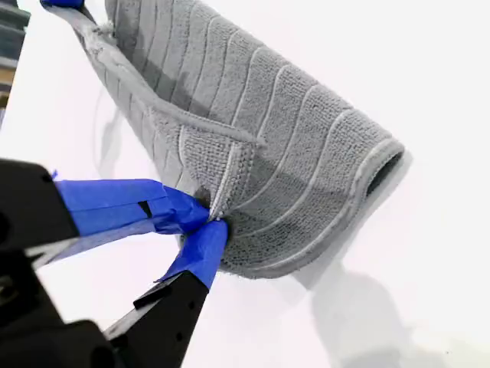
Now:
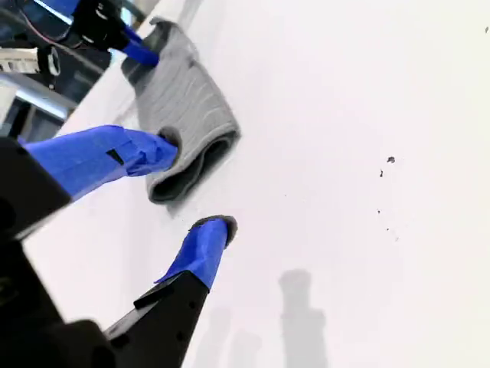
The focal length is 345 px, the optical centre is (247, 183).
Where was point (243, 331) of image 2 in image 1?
[390, 311]
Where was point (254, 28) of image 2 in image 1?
out of view
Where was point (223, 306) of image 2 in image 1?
[350, 285]
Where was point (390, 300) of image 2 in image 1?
out of view
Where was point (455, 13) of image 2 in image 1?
out of view
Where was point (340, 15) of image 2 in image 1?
out of view
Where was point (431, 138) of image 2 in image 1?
out of view
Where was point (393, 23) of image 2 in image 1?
out of view
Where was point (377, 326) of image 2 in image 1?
out of view
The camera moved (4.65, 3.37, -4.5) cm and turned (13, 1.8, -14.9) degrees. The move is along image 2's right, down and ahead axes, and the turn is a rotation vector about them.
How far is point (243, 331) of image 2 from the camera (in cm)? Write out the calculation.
Match in image 1: (390, 311)
Lens distortion: small
Corrected for the turn = (390, 311) rotated by (-13, -1.8, 14.9) degrees = (343, 444)
Parallax in y = 444 - 331 = 113 px
Pixels from centre = 444 - 183 = 261 px
Depth = (focal length * move down - pixels from centre * move ahead) / parallax = (345 * 3.37 - 261 * (-4.5)) / 113 = (1162.65 - (-1174.5)) / 113 = 2337.15 / 113 = 20.7 cm
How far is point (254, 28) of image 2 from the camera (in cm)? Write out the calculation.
Match in image 1: out of view, so can't triangulate
Depth: about 32.6 cm
